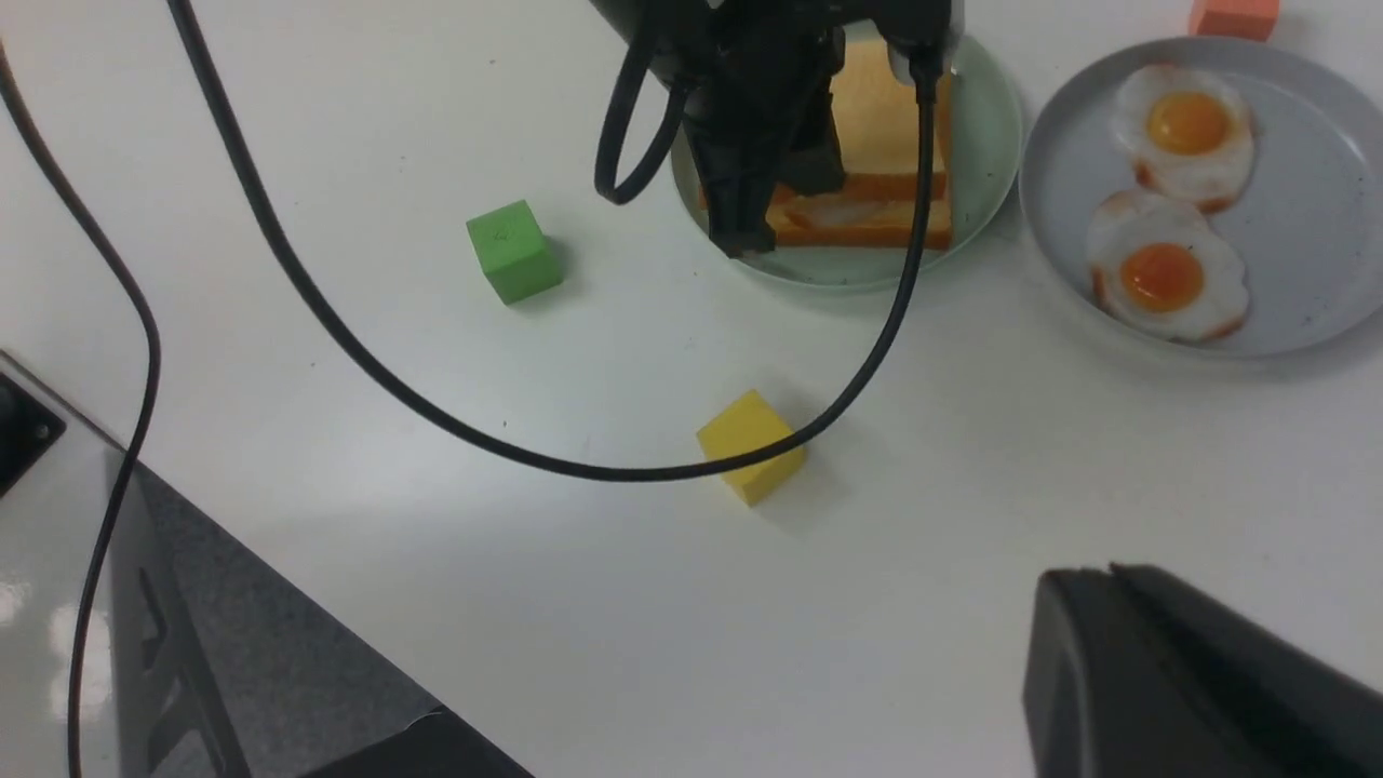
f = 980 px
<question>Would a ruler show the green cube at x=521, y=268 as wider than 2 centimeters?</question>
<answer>yes</answer>
